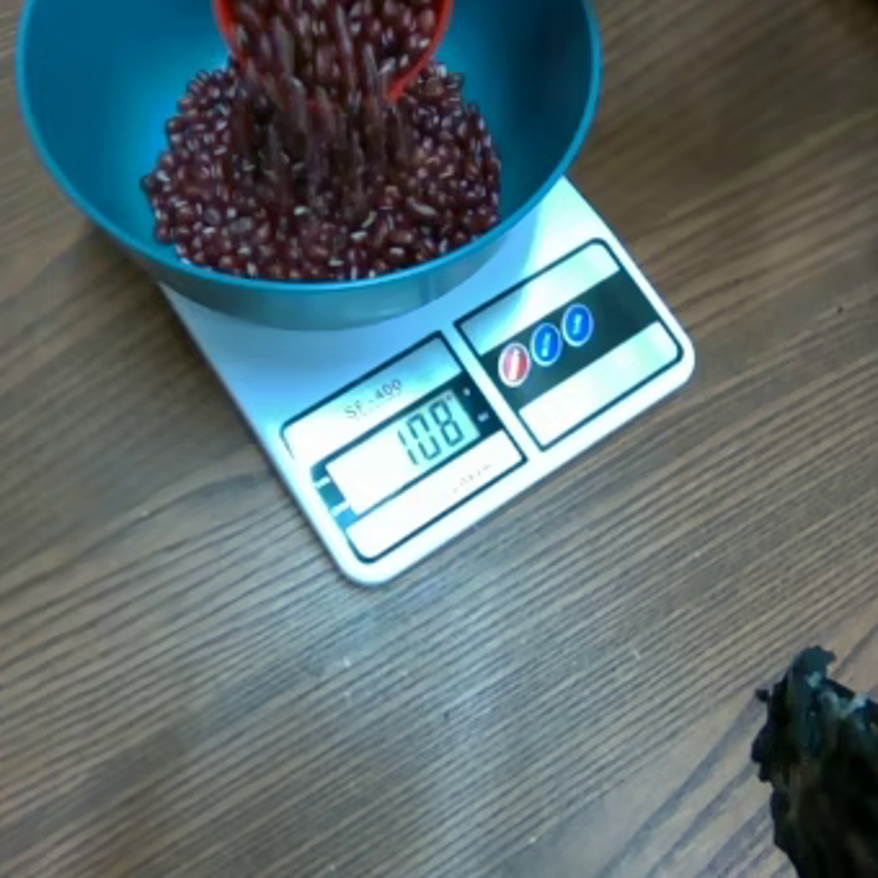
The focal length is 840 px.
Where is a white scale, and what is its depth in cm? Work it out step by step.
Location: (419, 411)
Endpoints: (264, 446), (606, 225)
Span in the image = √((606 - 264)² + (446 - 225)²) = 407 px
True span ≈ 15.2 cm
Depth = focal length × true span / span in the image = 840 × 15.2 / 407 = 31.4 cm
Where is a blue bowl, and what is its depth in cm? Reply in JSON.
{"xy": [122, 37], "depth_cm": 27.7}
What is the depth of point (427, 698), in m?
0.277
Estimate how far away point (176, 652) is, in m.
0.280
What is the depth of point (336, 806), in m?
0.266
